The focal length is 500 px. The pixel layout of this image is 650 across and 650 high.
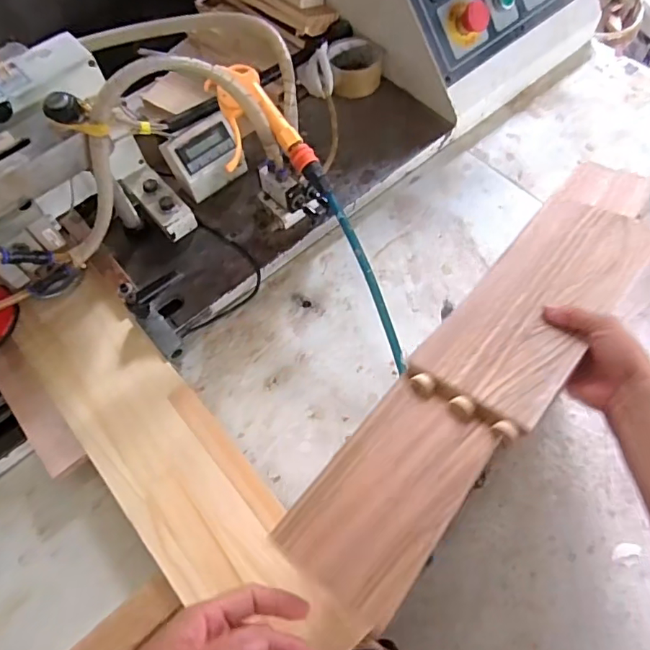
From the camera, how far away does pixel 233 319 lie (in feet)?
2.057

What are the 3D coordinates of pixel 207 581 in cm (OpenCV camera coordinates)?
(-10.7, 23.4, 45.3)

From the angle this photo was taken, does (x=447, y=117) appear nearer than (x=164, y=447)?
No

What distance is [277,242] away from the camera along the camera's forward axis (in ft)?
2.120

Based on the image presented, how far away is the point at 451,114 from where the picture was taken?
0.707 meters

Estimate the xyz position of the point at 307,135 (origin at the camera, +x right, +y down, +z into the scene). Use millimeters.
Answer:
(-26, -281, 733)

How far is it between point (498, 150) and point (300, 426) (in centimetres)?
49.4

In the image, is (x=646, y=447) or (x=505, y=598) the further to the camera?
(x=505, y=598)

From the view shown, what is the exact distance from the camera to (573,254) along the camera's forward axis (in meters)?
0.532

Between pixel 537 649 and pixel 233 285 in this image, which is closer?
pixel 233 285

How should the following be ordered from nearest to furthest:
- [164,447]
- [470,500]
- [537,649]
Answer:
1. [164,447]
2. [537,649]
3. [470,500]

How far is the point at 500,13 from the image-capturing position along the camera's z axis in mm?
692

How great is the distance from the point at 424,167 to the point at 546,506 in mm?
959

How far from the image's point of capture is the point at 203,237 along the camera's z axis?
25.59 inches

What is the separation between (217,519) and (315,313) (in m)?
0.264

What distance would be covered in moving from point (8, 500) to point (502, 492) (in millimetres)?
1109

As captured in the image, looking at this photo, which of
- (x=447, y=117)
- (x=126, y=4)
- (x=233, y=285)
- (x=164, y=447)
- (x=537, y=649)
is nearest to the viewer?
(x=164, y=447)

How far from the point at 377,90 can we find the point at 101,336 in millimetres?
536

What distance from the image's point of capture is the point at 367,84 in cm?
75.1

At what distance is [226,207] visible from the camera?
0.671 m

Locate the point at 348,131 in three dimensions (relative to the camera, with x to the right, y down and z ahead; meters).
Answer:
(0.035, -0.286, 0.734)

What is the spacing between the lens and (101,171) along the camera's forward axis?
520 mm

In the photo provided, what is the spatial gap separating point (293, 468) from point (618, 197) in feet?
1.697
